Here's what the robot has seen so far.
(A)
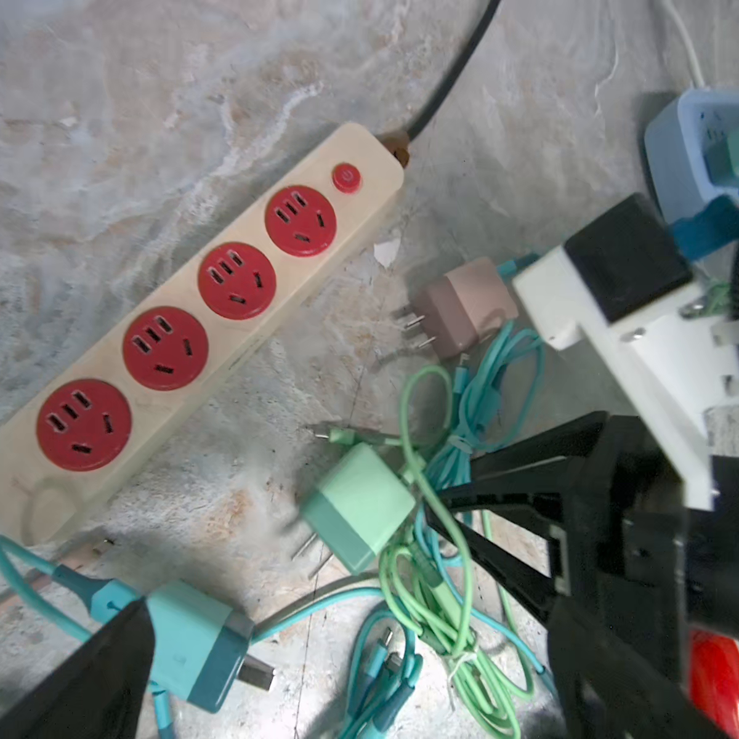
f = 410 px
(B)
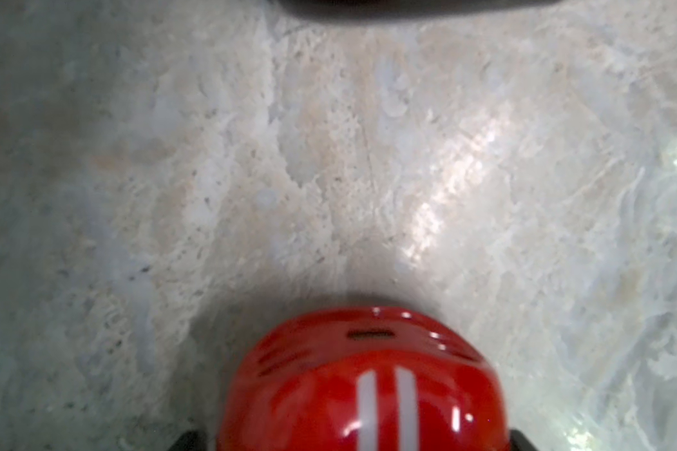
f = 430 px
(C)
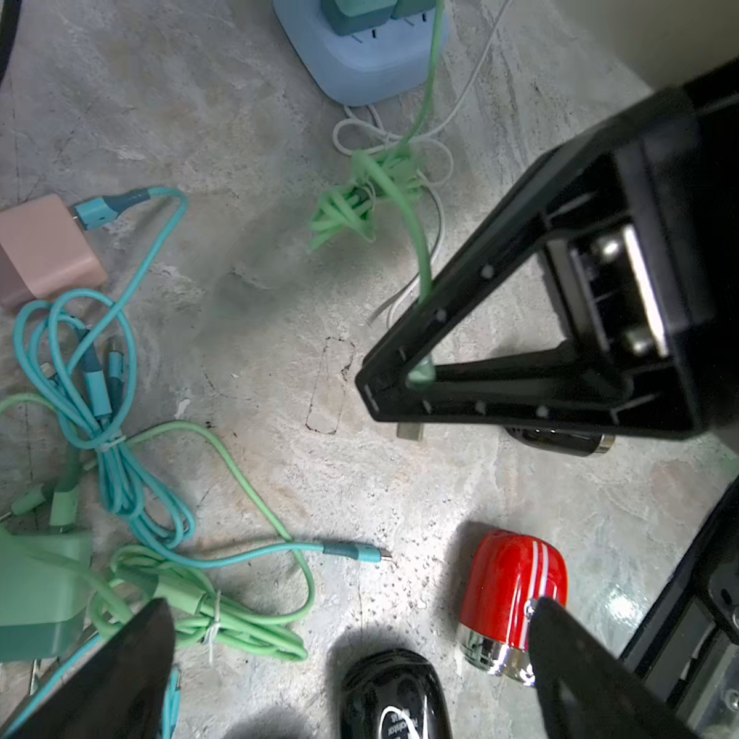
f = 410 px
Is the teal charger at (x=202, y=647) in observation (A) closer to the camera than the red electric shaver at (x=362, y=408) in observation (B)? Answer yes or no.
no
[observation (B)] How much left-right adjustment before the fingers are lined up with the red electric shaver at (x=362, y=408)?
right 0.2 centimetres
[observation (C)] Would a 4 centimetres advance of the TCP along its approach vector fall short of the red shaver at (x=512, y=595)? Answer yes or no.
yes
